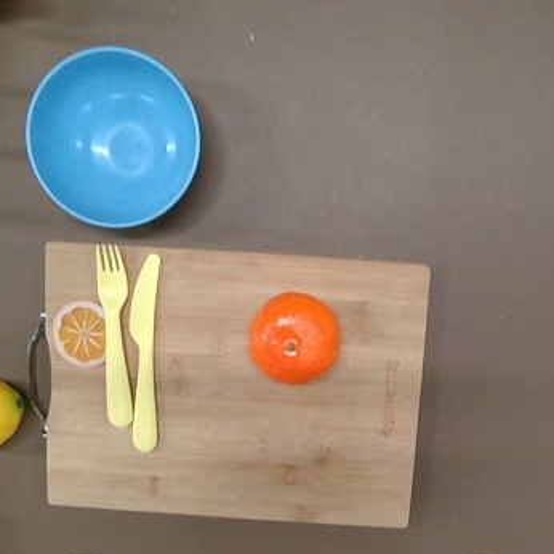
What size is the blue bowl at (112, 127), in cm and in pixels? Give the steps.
Real span ≈ 13.6 cm
Edges: (112, 47), (112, 226)
Apparent span = 226 − 47 = 179 px
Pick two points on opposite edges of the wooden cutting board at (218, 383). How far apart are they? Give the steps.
Real span ≈ 32.3 cm
Edges: (51, 372), (419, 397)
Apparent span = √((419 − 51)² + (397 − 372)²) = 369 px
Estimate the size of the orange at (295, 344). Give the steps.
Real span ≈ 7.2 cm
Edges: (295, 292), (295, 383)
Apparent span = 383 − 292 = 91 px
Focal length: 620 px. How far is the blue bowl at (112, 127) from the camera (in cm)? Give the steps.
Distance from the camera = focal length × real span / apparent span = 620 × 13.6 / 179 = 47.1 cm
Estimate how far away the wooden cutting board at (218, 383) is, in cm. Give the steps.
Distance from the camera = focal length × real span / apparent span = 620 × 32.3 / 369 = 54.3 cm
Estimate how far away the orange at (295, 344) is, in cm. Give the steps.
Distance from the camera = focal length × real span / apparent span = 620 × 7.2 / 91 = 49.1 cm
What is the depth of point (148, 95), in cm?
50.1
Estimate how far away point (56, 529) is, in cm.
57.4
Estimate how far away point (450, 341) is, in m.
0.550
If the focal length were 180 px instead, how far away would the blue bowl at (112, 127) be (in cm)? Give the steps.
Distance from the camera = focal length × real span / apparent span = 180 × 13.6 / 179 = 13.7 cm
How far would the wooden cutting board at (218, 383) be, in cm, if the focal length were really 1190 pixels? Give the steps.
Distance from the camera = focal length × real span / apparent span = 1190 × 32.3 / 369 = 104.2 cm
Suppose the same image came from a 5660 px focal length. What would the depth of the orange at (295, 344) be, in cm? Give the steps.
Distance from the camera = focal length × real span / apparent span = 5660 × 7.2 / 91 = 447.8 cm
